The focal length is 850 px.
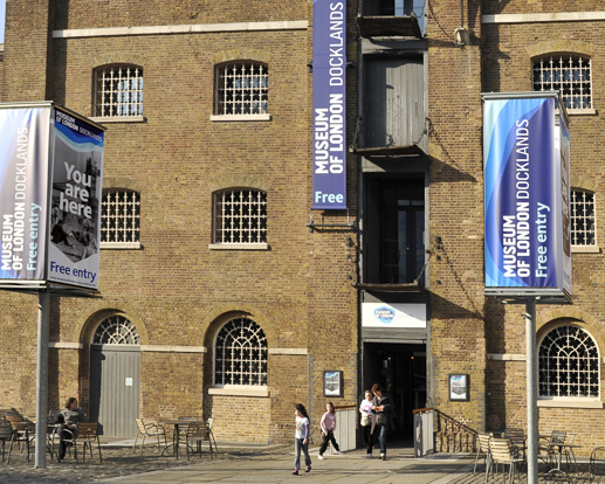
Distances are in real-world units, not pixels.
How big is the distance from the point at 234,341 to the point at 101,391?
4.07 metres

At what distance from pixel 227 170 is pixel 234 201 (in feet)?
2.97

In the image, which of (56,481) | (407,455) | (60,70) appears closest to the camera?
(56,481)

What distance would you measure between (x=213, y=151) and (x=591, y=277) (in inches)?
410

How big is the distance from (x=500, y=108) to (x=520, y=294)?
3.38 meters

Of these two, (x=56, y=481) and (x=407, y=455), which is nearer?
(x=56, y=481)

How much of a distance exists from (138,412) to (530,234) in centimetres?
1285

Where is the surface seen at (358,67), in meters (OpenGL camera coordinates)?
(1.45, 4.51, -21.97)

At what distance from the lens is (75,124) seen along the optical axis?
59.0ft

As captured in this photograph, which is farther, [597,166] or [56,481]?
[597,166]

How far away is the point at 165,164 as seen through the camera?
77.5 feet

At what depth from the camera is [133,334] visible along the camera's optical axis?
78.5ft

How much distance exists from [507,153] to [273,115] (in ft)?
30.4

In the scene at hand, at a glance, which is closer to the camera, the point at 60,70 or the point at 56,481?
the point at 56,481

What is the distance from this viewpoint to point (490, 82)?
72.6 feet

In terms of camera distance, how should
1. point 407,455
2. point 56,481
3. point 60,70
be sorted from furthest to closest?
point 60,70 > point 407,455 > point 56,481

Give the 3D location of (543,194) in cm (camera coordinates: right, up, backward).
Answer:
(426, 84, -1512)

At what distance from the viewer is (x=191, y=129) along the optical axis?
77.3 ft

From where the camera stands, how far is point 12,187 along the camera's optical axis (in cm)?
1733

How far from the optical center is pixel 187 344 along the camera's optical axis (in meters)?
23.2

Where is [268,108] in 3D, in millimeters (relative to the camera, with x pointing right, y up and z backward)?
(-929, 3667, -23275)

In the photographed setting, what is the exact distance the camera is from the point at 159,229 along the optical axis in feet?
77.2

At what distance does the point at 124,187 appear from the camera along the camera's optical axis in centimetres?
2378
